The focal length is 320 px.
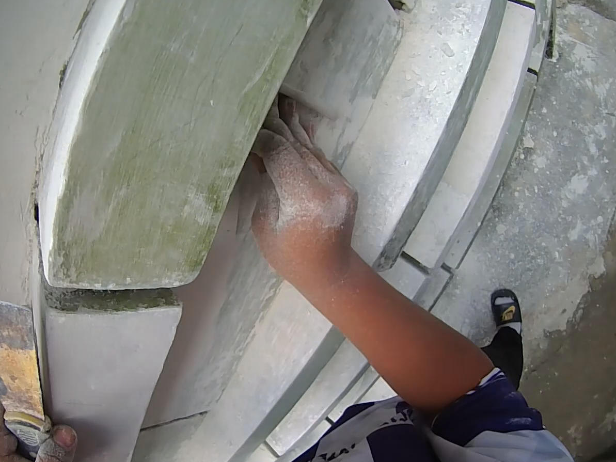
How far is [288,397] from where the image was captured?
1.267ft

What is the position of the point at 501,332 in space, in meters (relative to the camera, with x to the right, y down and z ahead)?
(0.701, 0.344, 0.934)

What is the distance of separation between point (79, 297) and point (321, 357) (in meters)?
0.31

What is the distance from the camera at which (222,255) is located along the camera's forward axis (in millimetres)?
279

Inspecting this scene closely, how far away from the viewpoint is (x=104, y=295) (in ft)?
0.43

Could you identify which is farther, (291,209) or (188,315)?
(188,315)

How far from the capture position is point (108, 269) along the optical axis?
0.11 m

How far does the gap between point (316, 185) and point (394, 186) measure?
12.7cm

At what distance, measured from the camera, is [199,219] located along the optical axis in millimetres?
135

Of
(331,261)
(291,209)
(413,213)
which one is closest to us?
(291,209)

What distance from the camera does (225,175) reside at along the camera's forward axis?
134mm

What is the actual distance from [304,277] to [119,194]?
162 millimetres

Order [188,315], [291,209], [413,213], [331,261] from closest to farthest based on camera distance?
[291,209] < [331,261] < [188,315] < [413,213]

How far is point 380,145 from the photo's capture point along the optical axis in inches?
12.54

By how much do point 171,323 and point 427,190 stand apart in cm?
28.5

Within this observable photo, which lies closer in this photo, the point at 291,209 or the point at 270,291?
the point at 291,209

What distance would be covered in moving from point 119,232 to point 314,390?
0.66m

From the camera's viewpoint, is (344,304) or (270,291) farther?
(270,291)

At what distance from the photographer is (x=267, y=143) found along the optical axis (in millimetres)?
204

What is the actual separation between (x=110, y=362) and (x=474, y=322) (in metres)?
1.28

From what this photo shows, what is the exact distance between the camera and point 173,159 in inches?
4.37

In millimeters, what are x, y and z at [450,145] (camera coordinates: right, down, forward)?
(161, -94, 320)

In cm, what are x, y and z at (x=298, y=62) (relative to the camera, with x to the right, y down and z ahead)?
(-0.3, -13.5, 23.0)
